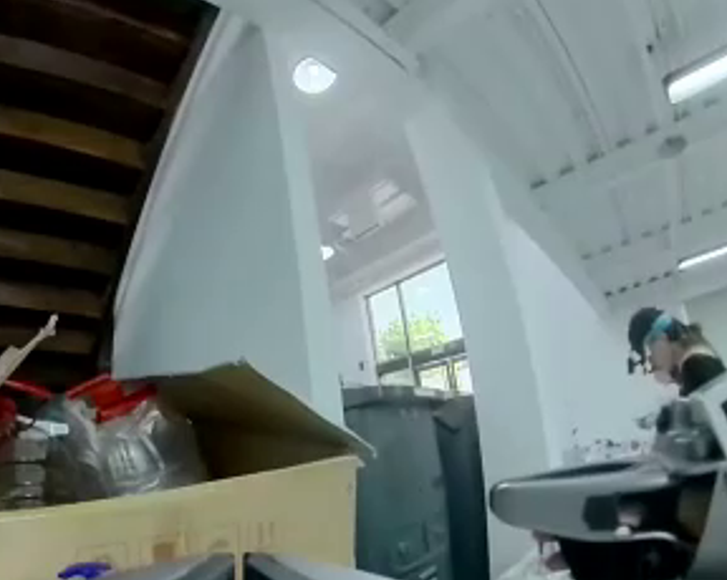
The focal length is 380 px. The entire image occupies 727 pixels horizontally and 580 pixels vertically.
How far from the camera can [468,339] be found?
5.085 ft

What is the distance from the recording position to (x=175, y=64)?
1.387 m

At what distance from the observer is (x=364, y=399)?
1.089m

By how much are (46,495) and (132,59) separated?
1.638 metres

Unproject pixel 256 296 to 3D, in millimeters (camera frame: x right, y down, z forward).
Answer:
(-293, 13, 1038)

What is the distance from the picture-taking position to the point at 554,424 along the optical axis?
4.367 ft

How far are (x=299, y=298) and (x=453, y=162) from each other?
3.838 feet

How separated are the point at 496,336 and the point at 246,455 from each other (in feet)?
3.643

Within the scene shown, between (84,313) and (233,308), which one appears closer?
(233,308)

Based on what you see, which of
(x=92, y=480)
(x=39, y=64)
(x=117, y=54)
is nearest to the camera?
(x=92, y=480)

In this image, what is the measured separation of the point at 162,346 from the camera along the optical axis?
1.463 meters

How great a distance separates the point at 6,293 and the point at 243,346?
4.537ft

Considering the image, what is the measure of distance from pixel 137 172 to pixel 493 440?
6.005ft

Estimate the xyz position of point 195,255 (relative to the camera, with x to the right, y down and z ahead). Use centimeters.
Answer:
(-63.2, -14.9, 138.0)

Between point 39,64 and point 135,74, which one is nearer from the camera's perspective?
point 39,64

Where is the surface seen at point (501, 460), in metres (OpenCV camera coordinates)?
(0.526, 0.590, 1.339)

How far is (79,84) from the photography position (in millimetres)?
1148

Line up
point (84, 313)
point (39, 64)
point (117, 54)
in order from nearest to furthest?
point (39, 64) < point (117, 54) < point (84, 313)

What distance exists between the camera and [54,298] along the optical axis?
149.5 centimetres

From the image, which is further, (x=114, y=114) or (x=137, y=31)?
(x=114, y=114)

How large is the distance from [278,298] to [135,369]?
126.8 centimetres

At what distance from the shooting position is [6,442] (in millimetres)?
394

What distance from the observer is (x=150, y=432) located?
1.698ft
